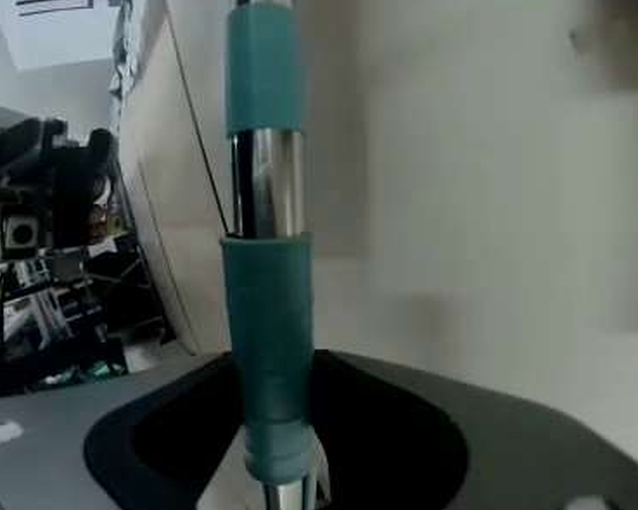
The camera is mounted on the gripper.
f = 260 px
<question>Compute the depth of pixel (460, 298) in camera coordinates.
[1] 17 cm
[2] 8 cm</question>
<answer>1</answer>
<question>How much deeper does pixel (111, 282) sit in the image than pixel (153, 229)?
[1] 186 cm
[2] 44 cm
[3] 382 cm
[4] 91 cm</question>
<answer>2</answer>
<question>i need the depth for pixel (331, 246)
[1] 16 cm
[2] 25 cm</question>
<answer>2</answer>
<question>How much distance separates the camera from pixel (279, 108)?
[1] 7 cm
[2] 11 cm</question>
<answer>1</answer>
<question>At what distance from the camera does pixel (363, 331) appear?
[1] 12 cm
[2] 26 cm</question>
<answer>2</answer>
